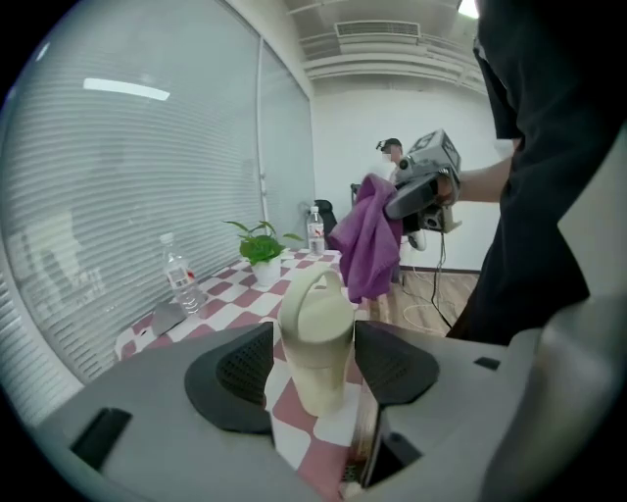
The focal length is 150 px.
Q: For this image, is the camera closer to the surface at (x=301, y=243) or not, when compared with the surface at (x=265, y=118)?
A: No
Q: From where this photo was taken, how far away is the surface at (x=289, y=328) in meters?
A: About 0.086 m
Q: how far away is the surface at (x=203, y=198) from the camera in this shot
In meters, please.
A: About 0.508 m
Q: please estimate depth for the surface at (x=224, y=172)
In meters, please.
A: About 0.590 m
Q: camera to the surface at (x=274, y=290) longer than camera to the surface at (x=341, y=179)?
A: No
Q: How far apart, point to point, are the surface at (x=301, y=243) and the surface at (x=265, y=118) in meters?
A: About 1.119 m
